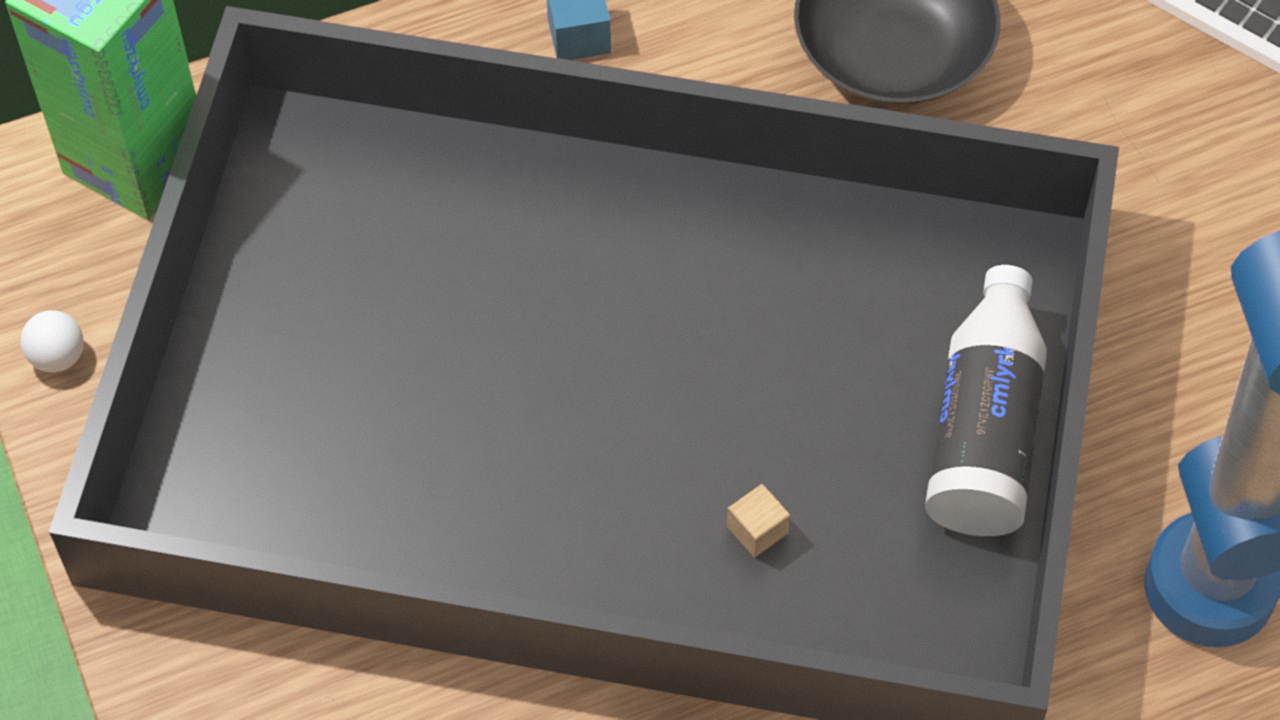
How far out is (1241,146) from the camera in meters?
1.841

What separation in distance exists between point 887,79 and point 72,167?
559mm

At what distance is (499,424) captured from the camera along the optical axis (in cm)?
173.0

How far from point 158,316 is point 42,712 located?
81.0 centimetres

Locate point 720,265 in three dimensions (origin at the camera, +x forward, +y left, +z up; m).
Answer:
(1.790, -0.053, 0.063)

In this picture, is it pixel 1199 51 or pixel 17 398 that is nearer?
pixel 17 398

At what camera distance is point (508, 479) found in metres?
1.710

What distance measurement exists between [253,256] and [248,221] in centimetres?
2.8

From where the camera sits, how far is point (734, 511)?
1.668 metres

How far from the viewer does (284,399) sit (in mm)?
1740

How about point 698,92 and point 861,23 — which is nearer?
point 698,92

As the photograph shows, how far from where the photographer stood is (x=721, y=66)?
187.5 centimetres

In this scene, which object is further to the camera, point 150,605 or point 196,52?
point 196,52

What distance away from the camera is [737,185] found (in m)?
1.822

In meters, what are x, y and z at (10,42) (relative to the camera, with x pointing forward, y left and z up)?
(2.100, 0.491, 0.248)

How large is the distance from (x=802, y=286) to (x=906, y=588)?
0.746 feet

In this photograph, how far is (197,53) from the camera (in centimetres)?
220.3

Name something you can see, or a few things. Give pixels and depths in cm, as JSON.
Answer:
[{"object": "ball", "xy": [52, 341], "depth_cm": 172.2}, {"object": "bottle", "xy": [989, 412], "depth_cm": 166.4}]
